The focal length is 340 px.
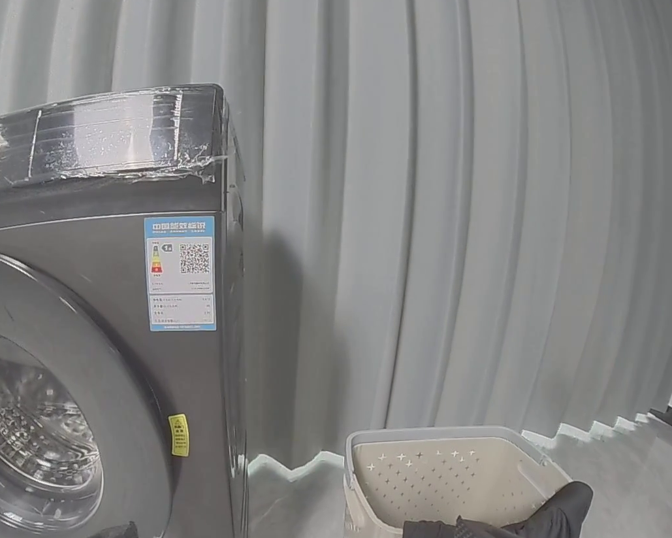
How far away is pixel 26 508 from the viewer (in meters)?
0.283

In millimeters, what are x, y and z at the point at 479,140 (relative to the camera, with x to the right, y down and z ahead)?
(433, -402, 1018)

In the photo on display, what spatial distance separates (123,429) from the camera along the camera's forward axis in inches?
10.51

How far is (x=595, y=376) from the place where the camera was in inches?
47.57

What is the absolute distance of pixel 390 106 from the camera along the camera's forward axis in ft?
2.934

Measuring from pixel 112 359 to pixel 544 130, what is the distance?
1.308 meters

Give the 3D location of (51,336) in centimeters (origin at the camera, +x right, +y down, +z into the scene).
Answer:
(-26.5, 4.9, 24.9)

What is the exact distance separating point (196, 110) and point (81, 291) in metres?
0.206

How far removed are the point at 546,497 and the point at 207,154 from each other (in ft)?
2.404

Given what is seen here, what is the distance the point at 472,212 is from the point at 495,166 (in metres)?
0.158

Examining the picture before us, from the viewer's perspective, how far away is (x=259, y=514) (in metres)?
0.712

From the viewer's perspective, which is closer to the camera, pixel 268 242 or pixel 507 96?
pixel 268 242

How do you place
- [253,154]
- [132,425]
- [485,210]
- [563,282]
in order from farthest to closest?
1. [563,282]
2. [485,210]
3. [253,154]
4. [132,425]

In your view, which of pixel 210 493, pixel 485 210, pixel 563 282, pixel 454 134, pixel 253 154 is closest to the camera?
pixel 210 493

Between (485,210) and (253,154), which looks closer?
(253,154)

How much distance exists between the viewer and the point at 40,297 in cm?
24.0

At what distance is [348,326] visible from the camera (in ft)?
3.170

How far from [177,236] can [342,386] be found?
31.30 inches

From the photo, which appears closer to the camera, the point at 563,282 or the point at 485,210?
the point at 485,210

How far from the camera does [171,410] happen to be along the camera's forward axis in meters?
0.310

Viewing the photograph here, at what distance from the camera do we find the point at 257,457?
914 millimetres

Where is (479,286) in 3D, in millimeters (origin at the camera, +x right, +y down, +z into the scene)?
(443, 41, 1037)

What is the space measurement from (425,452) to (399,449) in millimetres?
60
